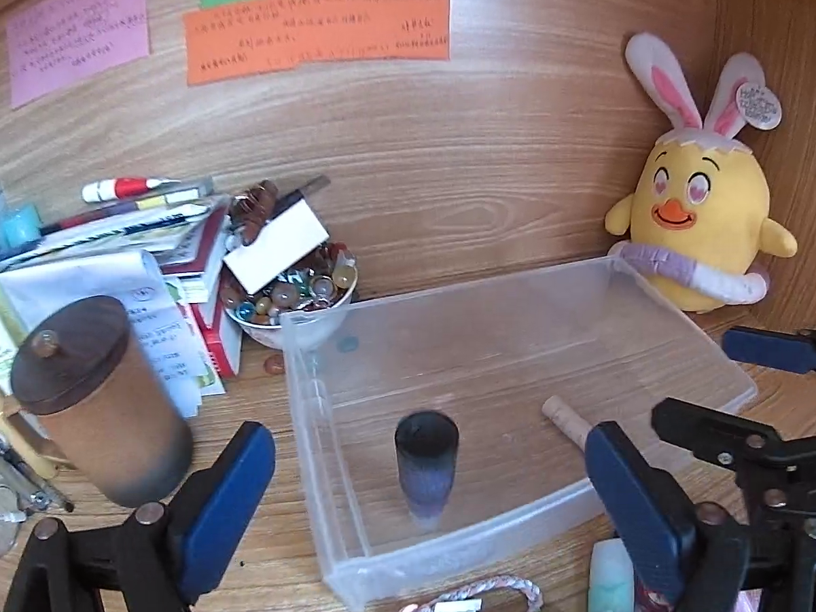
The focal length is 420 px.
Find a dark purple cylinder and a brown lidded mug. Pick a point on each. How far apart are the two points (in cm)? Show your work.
Dark purple cylinder: at (428, 472), depth ≈ 15.8 cm
Brown lidded mug: at (105, 404), depth ≈ 16.2 cm
Difference across the image ≈ 16.6 cm
Depth difference = 16.2 - 15.8 = 0.4 cm
Straight-line distance = √(difference across the image² + depth difference²) = √(16.6² + 0.4²) = 16.6 cm
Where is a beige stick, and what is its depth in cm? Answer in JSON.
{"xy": [567, 421], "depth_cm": 26.9}
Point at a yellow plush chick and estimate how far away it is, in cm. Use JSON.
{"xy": [696, 227], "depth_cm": 30.8}
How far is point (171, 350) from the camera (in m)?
0.254
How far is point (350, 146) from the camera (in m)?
0.322
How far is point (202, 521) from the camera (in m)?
0.069
